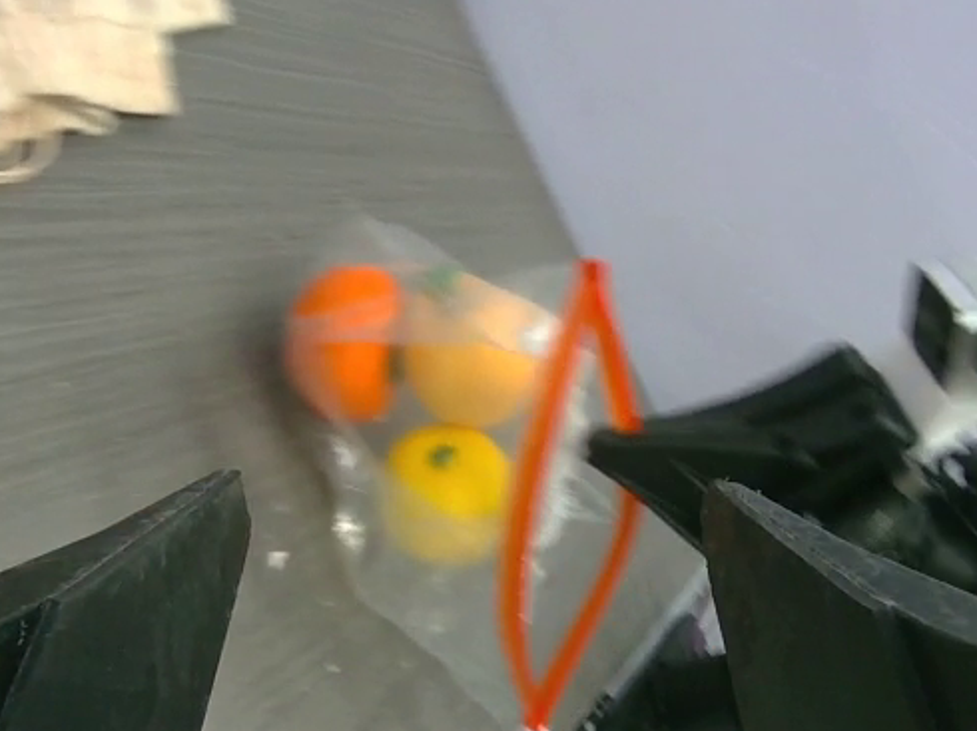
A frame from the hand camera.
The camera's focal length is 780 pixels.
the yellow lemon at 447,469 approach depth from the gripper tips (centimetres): 15
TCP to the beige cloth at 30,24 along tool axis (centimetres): 28
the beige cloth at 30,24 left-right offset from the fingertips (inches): 8 left
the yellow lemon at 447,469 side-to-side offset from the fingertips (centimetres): 2 left
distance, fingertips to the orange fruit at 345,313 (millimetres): 256
